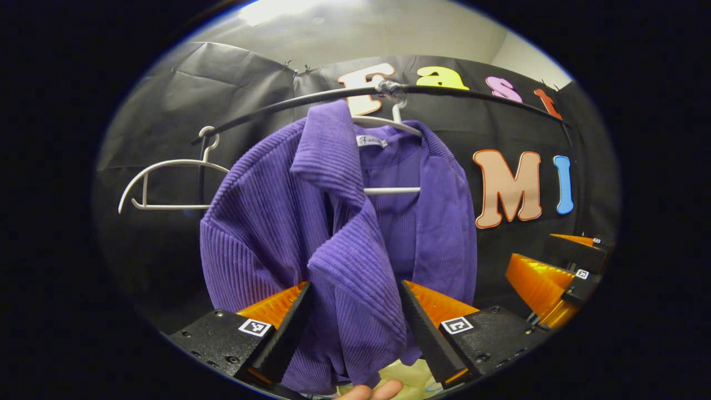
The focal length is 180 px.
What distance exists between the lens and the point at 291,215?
0.127 metres

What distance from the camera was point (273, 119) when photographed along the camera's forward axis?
57.8cm

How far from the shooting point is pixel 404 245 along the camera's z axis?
22.4 centimetres

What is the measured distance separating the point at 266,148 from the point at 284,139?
0.69 inches

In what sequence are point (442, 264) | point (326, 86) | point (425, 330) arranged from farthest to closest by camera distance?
1. point (326, 86)
2. point (442, 264)
3. point (425, 330)

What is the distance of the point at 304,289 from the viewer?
4.64 inches

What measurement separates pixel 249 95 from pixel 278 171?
66.2cm

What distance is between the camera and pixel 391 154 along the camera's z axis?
0.222 m

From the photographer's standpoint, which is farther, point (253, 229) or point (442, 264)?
point (442, 264)

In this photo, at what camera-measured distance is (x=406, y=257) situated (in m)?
0.222

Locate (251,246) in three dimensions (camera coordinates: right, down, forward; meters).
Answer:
(-0.081, 0.038, 0.119)

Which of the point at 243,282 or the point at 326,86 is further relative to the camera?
the point at 326,86

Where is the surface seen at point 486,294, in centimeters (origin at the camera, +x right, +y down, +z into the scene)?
(49.7, 39.1, 44.8)

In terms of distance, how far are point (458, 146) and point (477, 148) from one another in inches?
2.87

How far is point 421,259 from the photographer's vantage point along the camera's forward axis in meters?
0.204

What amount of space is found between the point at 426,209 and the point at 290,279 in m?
0.177

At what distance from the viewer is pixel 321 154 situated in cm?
11.5
